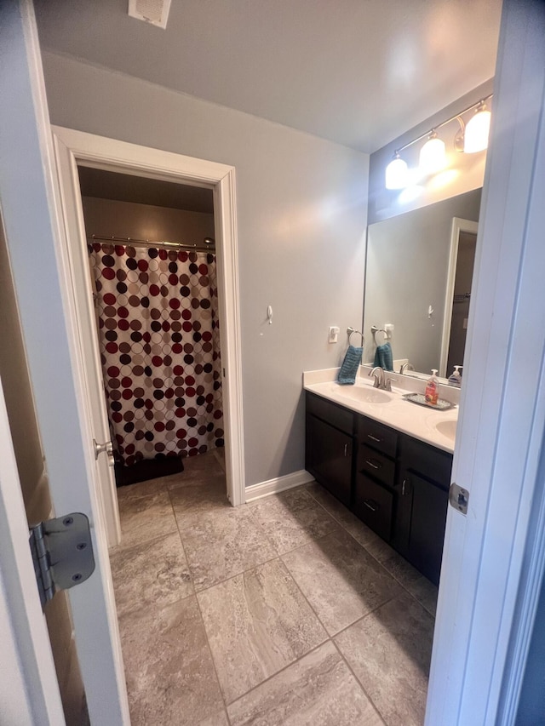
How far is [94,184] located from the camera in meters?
2.22

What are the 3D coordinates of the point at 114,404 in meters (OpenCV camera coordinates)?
(-1.34, 0.35, 2.44)

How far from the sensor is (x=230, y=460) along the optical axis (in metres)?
1.94

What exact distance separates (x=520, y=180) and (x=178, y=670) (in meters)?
1.78

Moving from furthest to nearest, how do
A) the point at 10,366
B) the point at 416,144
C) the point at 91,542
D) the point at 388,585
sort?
the point at 416,144 → the point at 388,585 → the point at 10,366 → the point at 91,542

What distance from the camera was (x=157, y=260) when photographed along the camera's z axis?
2385 millimetres

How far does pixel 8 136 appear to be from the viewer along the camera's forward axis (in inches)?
11.4

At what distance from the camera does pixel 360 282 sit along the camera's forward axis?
87.0 inches

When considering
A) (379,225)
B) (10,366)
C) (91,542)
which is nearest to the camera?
(91,542)

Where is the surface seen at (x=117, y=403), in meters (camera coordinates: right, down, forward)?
(-1.32, 0.34, 2.45)

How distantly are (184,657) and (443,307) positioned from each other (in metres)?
2.15

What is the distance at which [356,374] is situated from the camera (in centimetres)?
219

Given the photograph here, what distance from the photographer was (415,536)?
136 centimetres

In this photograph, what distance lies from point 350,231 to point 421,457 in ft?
5.24

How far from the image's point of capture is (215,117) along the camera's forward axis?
5.16 ft

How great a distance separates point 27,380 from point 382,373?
194 cm

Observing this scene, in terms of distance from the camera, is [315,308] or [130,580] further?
[315,308]

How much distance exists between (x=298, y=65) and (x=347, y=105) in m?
0.39

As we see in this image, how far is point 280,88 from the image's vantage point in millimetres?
1446

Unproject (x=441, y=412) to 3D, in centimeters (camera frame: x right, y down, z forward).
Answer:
(94, 27, 159)

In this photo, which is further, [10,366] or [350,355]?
[350,355]

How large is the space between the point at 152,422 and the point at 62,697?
7.08ft

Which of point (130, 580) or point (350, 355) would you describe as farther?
point (350, 355)
